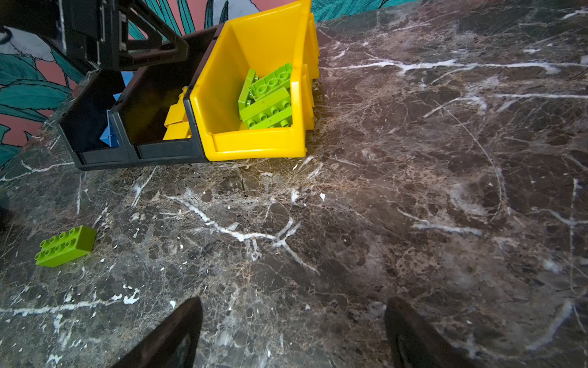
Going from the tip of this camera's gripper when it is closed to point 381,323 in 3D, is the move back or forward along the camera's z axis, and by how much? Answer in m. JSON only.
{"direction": "forward", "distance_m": 0.060}

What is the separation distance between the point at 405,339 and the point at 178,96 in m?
0.406

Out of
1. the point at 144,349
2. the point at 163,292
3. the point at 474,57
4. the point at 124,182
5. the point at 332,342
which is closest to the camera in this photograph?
the point at 144,349

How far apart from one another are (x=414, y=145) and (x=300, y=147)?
0.383ft

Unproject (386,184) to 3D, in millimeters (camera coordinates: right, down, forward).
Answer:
(92, -6, 200)

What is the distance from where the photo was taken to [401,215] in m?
0.184

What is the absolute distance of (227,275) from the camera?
20.5 cm

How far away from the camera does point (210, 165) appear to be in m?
0.282

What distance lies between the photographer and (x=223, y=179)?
263 mm

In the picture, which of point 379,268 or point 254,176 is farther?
point 254,176

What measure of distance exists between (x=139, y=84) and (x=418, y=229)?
0.372 m

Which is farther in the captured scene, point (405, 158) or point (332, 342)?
point (405, 158)

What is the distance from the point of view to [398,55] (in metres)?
0.273

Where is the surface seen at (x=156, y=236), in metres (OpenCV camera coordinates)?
(-0.166, 0.053, 0.252)

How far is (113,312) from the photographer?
0.223 metres

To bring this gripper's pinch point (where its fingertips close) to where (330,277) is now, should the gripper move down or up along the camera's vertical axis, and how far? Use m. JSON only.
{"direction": "down", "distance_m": 0.020}

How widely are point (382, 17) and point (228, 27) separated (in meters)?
0.236

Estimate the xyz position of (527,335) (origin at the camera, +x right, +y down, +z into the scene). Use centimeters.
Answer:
(15.0, 8.6, 13.0)

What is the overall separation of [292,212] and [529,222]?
7.45 inches

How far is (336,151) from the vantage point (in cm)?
23.4

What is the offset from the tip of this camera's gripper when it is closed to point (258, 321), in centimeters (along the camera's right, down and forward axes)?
(-2.8, 5.5, 8.4)

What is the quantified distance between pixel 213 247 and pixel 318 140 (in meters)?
0.165

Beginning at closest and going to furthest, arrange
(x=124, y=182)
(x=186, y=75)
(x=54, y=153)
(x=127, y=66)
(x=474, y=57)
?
(x=127, y=66)
(x=474, y=57)
(x=124, y=182)
(x=186, y=75)
(x=54, y=153)

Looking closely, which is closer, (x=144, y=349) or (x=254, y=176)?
(x=144, y=349)

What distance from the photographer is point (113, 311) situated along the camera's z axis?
0.223m

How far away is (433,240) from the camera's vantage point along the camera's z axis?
6.62 inches

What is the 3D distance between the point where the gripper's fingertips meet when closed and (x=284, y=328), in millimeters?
95
